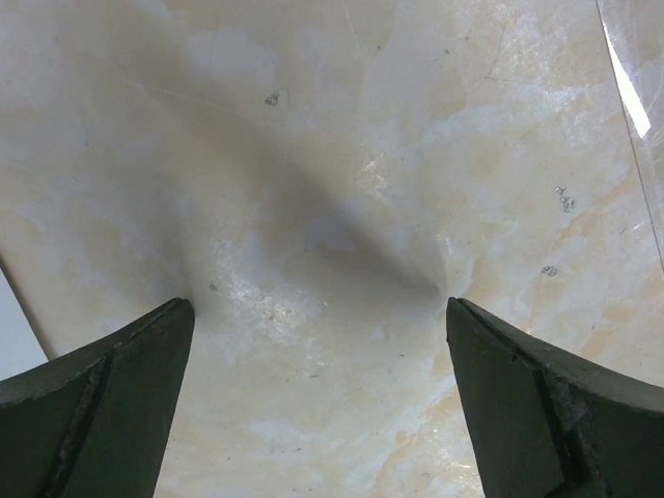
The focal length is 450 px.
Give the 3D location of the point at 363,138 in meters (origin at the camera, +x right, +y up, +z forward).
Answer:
(0.009, 0.033, 0.134)

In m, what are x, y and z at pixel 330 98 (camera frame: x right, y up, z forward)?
(-0.001, 0.043, 0.129)

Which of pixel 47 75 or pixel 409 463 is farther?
pixel 409 463

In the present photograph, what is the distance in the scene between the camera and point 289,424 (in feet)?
0.581

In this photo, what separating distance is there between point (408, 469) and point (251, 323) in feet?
0.320

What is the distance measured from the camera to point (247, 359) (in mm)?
163

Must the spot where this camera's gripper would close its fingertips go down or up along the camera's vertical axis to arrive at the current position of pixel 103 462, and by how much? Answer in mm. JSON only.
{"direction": "down", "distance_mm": 23}

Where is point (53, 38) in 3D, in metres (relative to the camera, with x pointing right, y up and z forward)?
(-0.075, 0.057, 0.117)

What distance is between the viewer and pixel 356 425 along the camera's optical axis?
0.179m

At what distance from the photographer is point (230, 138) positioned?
0.431ft

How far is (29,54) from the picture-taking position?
4.65 inches

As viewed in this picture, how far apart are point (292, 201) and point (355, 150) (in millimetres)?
25

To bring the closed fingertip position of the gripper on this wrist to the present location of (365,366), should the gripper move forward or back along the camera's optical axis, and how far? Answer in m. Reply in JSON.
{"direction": "forward", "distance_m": 0.019}

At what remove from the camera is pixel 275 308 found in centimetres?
15.5

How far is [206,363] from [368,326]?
6.1 centimetres

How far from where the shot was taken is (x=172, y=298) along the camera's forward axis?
0.495ft

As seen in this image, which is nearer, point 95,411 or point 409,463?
point 95,411

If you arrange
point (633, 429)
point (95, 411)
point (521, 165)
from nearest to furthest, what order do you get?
point (633, 429) < point (95, 411) < point (521, 165)

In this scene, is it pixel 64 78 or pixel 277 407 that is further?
pixel 277 407

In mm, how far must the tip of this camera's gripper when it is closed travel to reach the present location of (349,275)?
15

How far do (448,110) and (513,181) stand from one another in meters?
0.032

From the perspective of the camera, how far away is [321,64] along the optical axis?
0.125 meters

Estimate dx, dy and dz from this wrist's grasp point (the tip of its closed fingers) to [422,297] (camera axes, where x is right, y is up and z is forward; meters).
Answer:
(0.036, 0.002, 0.009)

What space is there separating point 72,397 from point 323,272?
8.9cm

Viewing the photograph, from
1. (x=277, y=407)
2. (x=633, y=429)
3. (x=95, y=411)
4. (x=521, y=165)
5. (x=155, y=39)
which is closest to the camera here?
(x=633, y=429)

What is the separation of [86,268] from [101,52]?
0.067 meters

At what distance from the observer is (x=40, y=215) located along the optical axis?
0.136m
